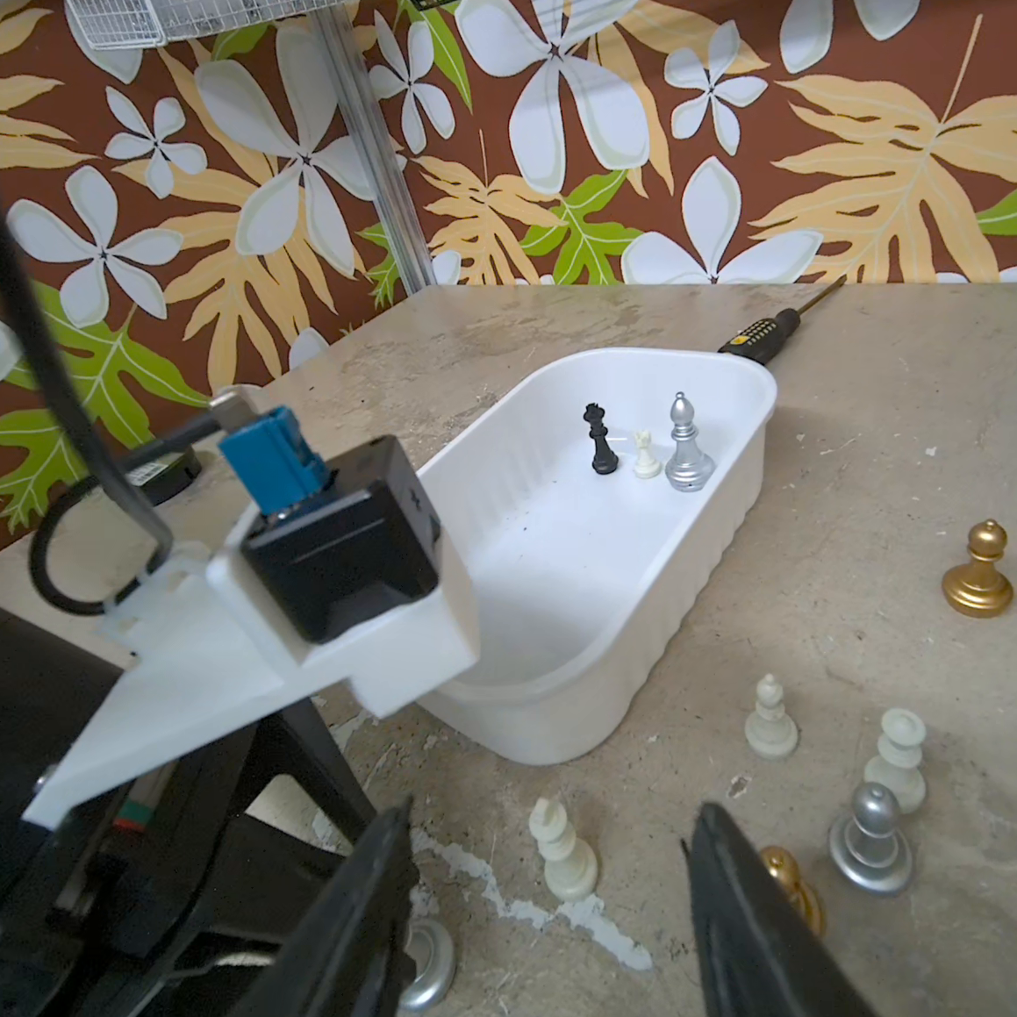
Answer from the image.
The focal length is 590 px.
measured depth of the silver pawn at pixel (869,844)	0.188 metres
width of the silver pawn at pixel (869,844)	0.025 metres
